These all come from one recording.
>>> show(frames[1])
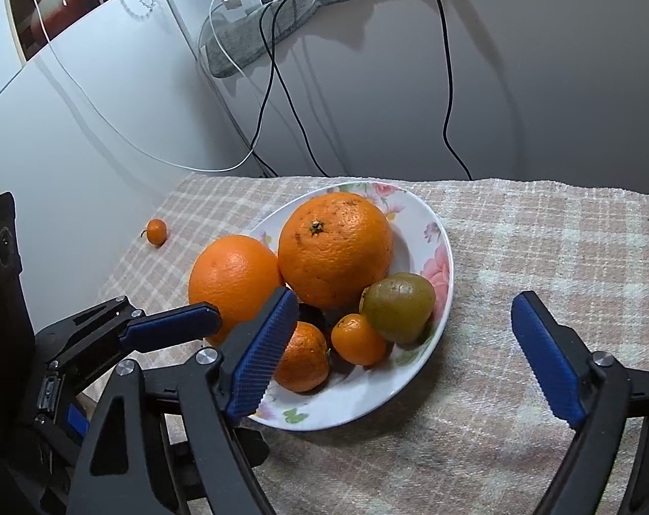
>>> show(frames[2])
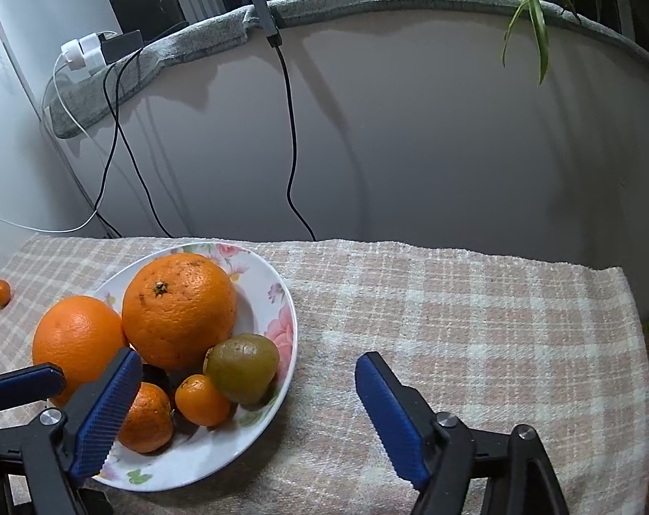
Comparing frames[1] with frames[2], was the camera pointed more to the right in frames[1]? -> No.
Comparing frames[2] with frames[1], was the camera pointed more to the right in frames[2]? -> Yes.
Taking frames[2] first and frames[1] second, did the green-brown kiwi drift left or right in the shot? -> Right.
